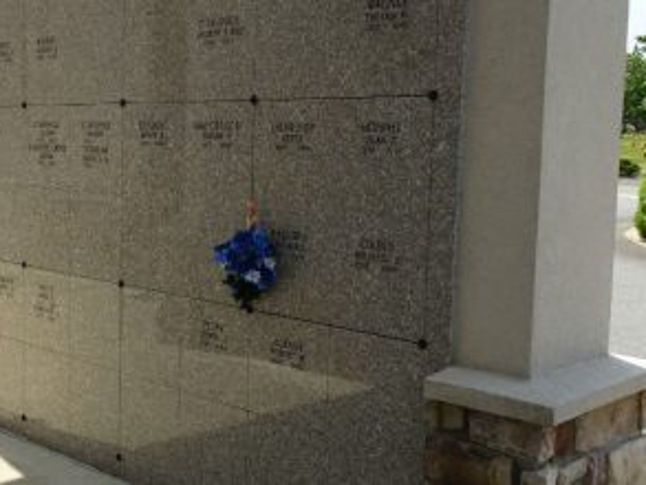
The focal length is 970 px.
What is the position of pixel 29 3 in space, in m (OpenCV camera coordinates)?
(-1.48, -1.21, 4.79)

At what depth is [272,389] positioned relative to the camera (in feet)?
12.6

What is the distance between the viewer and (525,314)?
10.2ft

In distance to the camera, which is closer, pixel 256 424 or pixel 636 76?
pixel 256 424

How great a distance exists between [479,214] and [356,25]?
818 millimetres

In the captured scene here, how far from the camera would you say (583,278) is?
3303mm

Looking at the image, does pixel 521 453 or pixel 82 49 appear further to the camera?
pixel 82 49

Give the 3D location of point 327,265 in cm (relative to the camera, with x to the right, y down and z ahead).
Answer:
(1, 9, 362)

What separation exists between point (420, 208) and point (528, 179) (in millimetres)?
403

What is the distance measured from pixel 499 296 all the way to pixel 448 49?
0.81 metres

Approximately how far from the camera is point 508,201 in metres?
3.12

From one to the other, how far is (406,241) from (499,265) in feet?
1.17

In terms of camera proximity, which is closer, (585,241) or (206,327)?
(585,241)

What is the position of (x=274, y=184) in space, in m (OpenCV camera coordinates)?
(-0.19, -0.22, 3.75)

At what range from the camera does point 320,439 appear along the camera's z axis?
3.71m

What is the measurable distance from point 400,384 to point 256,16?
58.7 inches

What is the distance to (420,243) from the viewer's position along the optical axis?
3.34 m

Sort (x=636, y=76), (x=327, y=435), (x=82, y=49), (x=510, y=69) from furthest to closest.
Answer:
(x=636, y=76)
(x=82, y=49)
(x=327, y=435)
(x=510, y=69)

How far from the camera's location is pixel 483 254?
126 inches

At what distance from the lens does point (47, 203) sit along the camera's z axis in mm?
4788

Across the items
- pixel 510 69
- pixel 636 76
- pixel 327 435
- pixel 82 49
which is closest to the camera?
pixel 510 69

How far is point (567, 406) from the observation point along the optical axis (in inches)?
118

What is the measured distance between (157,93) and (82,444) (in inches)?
71.4
